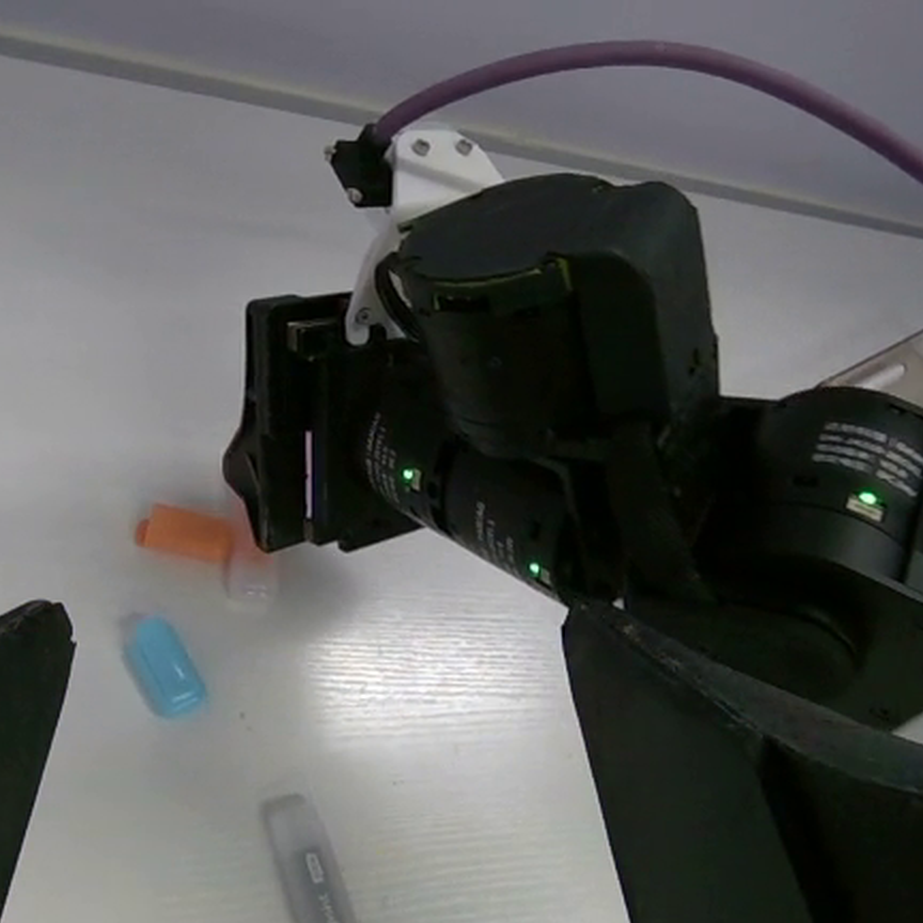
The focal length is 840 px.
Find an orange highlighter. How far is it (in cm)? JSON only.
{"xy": [315, 896], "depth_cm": 35.8}
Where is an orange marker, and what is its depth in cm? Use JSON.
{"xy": [182, 533], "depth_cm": 40.2}
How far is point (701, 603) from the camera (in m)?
0.206
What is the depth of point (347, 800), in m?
0.387
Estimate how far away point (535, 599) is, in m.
0.466
